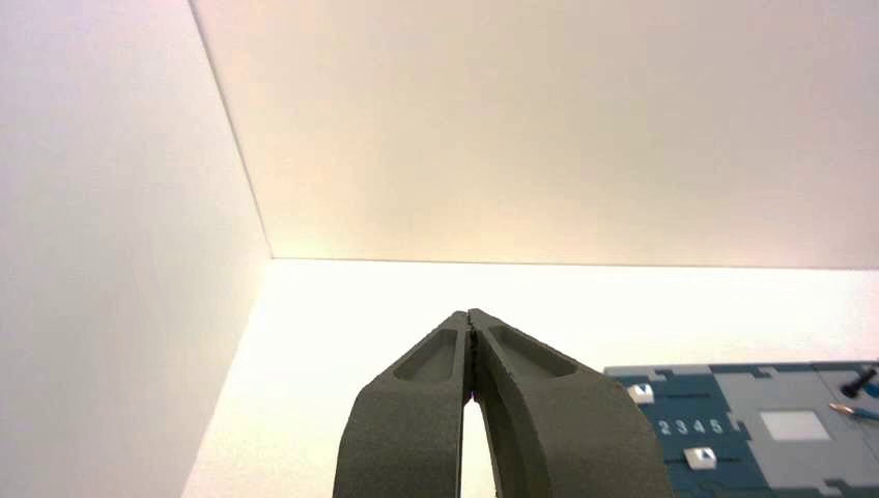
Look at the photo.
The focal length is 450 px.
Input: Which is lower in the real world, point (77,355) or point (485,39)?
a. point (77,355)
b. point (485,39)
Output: a
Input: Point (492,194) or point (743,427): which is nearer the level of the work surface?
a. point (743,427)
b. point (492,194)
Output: a
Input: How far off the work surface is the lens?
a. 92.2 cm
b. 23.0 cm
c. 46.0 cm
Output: c
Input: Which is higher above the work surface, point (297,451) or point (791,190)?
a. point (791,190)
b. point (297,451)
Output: a
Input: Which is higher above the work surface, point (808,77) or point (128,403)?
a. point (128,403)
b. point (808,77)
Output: b
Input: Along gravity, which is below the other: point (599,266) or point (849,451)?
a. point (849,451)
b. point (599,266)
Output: b
